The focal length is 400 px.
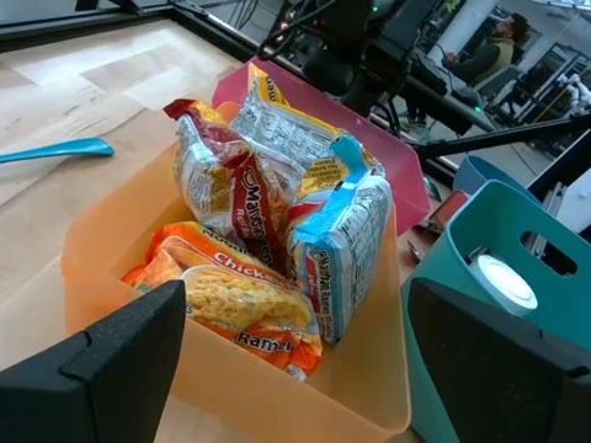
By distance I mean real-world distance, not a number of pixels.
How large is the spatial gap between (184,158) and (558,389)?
0.235 metres

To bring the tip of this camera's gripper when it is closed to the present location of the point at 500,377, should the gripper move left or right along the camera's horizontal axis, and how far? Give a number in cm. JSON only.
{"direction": "right", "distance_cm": 3.6}

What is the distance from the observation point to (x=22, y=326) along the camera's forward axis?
197 millimetres

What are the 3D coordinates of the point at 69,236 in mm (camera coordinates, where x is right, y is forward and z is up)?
(-103, 173, -7)

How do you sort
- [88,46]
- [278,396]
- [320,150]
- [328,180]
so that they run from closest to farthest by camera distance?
[278,396] → [328,180] → [320,150] → [88,46]

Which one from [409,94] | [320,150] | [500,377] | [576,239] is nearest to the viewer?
[500,377]

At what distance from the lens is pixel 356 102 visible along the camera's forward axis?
0.714 meters

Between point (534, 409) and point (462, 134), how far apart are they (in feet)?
4.045

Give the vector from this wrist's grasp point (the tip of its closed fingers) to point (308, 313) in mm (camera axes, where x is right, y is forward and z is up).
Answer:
(6, 126, -34)

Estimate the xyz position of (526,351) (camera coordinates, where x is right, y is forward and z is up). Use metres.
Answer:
(0.038, 0.069, -0.022)

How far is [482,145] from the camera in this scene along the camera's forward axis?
0.710 meters

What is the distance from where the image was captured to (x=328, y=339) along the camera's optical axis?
0.265m

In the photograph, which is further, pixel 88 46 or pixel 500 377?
pixel 88 46

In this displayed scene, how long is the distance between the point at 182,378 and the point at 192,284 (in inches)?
1.91

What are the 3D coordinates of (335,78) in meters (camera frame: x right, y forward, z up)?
(0.049, 0.514, 0.182)

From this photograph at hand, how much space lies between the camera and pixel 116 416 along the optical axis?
0.066 metres

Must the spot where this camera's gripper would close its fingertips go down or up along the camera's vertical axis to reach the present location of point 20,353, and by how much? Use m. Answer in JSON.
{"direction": "down", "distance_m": 0.047}

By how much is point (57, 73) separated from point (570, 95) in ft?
14.786

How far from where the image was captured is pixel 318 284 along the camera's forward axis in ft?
0.762

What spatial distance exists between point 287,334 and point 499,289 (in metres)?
0.136

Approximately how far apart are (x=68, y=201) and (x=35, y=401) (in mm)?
264

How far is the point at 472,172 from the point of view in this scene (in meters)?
0.664

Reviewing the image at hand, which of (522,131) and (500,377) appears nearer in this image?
(500,377)

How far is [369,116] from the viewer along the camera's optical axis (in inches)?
29.97

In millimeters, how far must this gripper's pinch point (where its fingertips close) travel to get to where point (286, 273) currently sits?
166

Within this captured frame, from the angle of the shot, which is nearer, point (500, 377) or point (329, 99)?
point (500, 377)

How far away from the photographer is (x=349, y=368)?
266 millimetres
